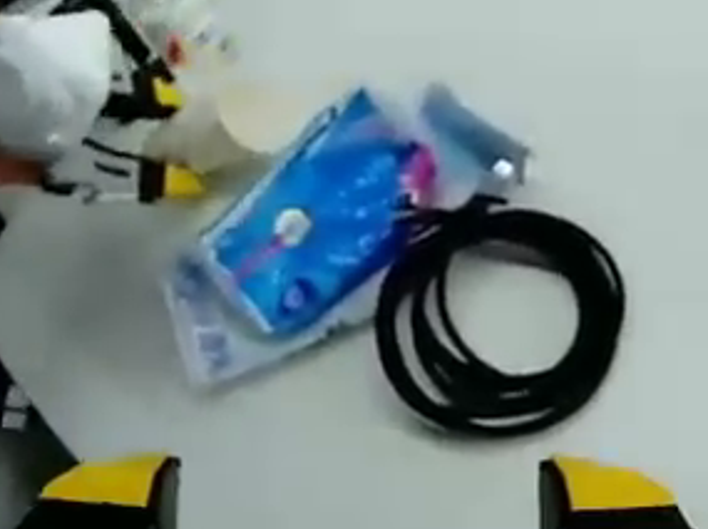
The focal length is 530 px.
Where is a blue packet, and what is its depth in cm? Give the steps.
Location: (316, 227)
Edges: (239, 309), (405, 135)
Apparent size = sqrt((405 - 239)**2 + (309 - 135)**2) = 240 px
Physical size ~ 13.1 cm
Depth = focal length * physical size / apparent size = 530 * 13.1 / 240 = 28.9 cm
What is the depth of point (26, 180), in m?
0.26
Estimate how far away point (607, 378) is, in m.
0.19
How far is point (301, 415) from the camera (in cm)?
23.8
